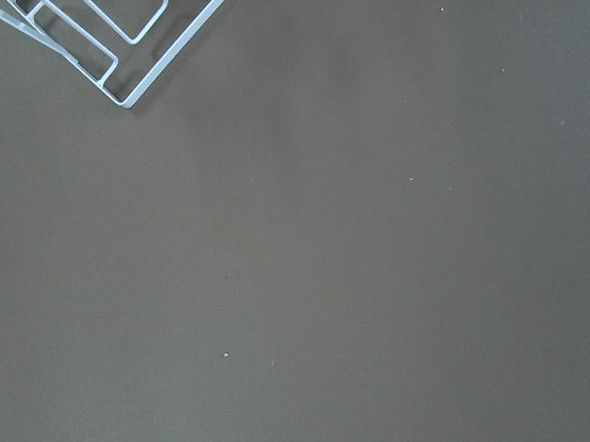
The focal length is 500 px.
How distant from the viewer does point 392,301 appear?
389mm

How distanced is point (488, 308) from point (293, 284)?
0.15 metres

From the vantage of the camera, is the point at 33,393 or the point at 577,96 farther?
the point at 33,393

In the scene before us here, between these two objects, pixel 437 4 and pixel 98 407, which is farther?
pixel 98 407

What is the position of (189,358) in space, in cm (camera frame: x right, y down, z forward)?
(-8.5, 11.0, 40.0)

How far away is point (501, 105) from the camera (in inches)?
14.93

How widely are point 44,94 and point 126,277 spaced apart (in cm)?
16.2

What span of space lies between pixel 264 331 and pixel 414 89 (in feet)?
0.73

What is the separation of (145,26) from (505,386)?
39.9cm

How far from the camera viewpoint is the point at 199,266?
1.300ft

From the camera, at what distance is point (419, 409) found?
0.39 metres

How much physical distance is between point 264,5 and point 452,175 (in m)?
0.20

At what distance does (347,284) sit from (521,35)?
0.23 m

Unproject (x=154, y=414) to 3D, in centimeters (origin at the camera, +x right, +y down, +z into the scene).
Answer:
(-11.3, 15.7, 40.3)

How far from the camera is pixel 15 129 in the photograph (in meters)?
0.40

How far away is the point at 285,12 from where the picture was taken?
0.39 m

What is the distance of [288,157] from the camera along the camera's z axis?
1.277ft

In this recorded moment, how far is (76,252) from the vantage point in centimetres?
40.1

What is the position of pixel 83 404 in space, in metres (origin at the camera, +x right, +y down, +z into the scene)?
(-0.173, 0.150, 0.406)

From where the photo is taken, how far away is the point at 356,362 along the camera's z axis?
15.46 inches
